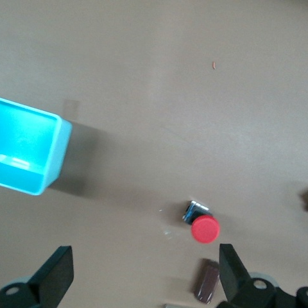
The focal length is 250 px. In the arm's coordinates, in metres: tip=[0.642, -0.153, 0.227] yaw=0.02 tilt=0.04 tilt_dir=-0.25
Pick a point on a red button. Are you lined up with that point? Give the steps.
Red button: at (205, 229)
Spot straight below the gripper: (150, 181)
Error right in the picture ~ 0.074 m
Error up in the picture ~ -0.055 m
Picture right, in the arm's axes = (cos(yaw), sin(yaw)) = (cos(0.02), sin(0.02)) = (1.000, 0.020)
Picture up, in the arm's axes = (-sin(yaw), cos(yaw)) = (-0.020, 1.000)
Move = error right * picture right + error up * picture up = 0.074 * (1.000, 0.020) + (-0.055) * (-0.020, 1.000) = (0.075, -0.054) m
Goal = tip + move = (0.642, -0.153) + (0.075, -0.054) = (0.717, -0.207) m
Length of the move = sqrt(0.075**2 + (-0.054)**2) = 0.092 m
Lined up (within 0.02 m)? 0.092 >= 0.02, so no
